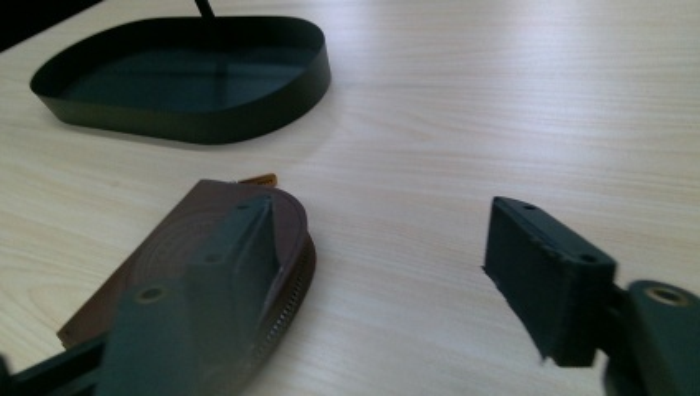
Prompt: Determine whether pixel (x=487, y=187) is located at a distance greater than 15 cm from the camera.
(1) No
(2) Yes
Response: 2

Prompt: Which is farther away in this picture, pixel (x=147, y=37) or pixel (x=43, y=83)?
(1) pixel (x=147, y=37)
(2) pixel (x=43, y=83)
Response: 1

Prompt: Find out if pixel (x=677, y=136) is farther than 10 cm from the camera
(1) No
(2) Yes
Response: 2

Prompt: i need the depth for pixel (x=606, y=96)
(1) 5 cm
(2) 24 cm
(3) 8 cm
(4) 14 cm
Response: 2

Prompt: Say the depth of pixel (x=40, y=154).
(1) 48 cm
(2) 29 cm
Response: 2

